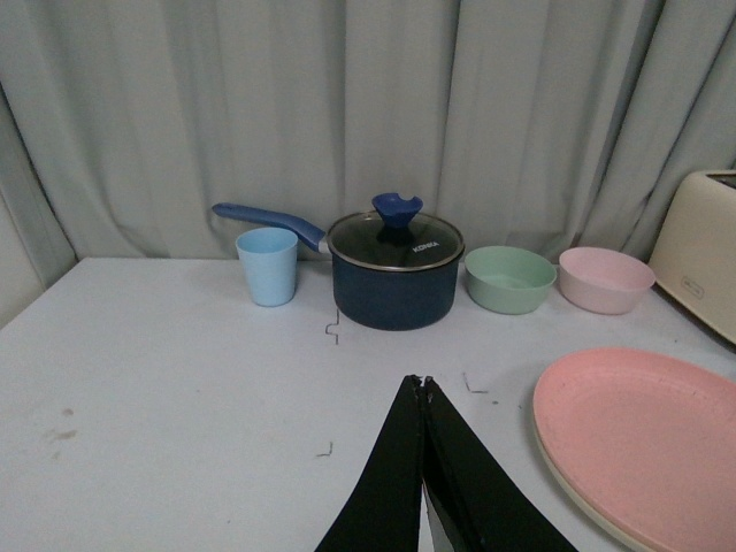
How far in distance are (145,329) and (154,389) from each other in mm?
114

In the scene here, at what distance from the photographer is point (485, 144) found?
1.897 feet

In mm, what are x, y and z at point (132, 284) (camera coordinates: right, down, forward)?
(-333, 3, 647)

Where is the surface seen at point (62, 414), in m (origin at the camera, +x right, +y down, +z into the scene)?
(-0.293, 0.127, 0.436)

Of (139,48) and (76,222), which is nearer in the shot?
(139,48)

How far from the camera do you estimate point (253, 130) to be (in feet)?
1.866

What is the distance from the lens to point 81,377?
18.97 inches

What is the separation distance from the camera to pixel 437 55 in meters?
0.523

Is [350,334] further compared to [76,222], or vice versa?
[76,222]

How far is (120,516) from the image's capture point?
0.346 m

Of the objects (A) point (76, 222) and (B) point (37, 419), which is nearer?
(B) point (37, 419)

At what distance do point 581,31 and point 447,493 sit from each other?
1.931 feet

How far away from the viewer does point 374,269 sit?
0.506m

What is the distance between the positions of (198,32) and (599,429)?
23.03 inches

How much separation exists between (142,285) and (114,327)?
9.9cm

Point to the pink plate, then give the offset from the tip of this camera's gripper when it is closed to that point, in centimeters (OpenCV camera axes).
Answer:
[644, 443], offset (23.6, 12.1, 30.0)

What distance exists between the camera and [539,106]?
1.835ft

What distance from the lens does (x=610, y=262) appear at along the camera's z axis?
2.163ft
